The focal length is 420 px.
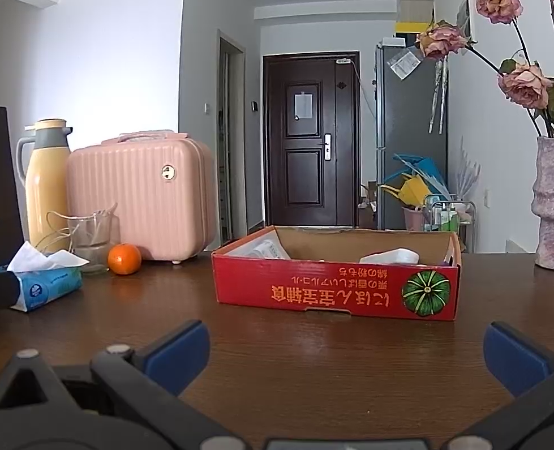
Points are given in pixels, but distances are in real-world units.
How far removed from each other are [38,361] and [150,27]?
335.5 centimetres

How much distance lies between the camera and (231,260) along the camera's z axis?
22.03 inches

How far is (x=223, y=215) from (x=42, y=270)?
3598 millimetres

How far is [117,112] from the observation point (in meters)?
3.07

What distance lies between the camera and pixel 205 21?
10.711 feet

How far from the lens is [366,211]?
14.653 feet

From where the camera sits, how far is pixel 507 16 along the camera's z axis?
0.51 metres

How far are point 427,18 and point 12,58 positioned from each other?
13.084ft

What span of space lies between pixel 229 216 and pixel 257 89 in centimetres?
160.2

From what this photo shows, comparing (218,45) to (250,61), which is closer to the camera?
(218,45)

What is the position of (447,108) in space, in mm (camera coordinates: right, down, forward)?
(1287, -908, 2967)

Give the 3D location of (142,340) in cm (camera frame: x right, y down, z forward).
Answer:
(-16.1, 13.3, 46.5)

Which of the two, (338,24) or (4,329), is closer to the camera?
(4,329)

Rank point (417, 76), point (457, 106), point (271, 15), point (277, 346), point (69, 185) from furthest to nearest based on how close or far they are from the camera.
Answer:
1. point (271, 15)
2. point (417, 76)
3. point (457, 106)
4. point (69, 185)
5. point (277, 346)

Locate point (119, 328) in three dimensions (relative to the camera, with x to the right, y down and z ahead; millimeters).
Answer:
(-205, 129, 503)

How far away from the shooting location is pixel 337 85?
4763 mm

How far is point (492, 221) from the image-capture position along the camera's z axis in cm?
179.4

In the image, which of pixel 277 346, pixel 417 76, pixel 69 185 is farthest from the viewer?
pixel 417 76

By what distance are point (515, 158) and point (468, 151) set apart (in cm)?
88.7

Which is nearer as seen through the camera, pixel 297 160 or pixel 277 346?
pixel 277 346

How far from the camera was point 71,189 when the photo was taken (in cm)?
80.1

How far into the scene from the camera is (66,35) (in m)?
3.09

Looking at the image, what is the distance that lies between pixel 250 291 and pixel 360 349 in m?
0.19
